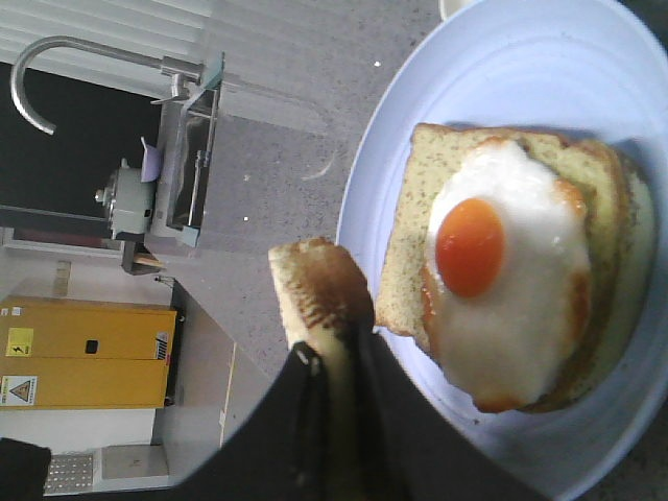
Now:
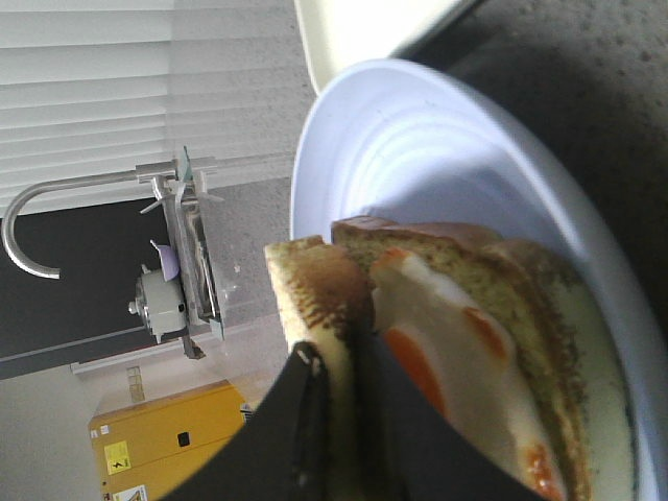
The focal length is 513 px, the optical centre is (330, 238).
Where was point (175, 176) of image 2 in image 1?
[197, 81]
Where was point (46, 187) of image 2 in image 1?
[71, 42]
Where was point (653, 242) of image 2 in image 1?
out of view
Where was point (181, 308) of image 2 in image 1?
[147, 213]
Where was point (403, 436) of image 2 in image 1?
on the gripper
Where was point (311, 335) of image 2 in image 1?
moved
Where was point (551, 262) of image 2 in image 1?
[632, 164]
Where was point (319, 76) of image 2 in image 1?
[451, 4]
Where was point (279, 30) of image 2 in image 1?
out of view
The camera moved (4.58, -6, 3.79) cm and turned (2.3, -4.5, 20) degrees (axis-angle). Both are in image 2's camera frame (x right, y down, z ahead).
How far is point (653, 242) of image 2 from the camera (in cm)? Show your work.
In image 1: out of view, so can't triangulate
Depth by eye ~ 11.2 cm
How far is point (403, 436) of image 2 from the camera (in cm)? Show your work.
In image 1: it moves with the camera, so can't triangulate
Depth by eye ~ 7.5 cm
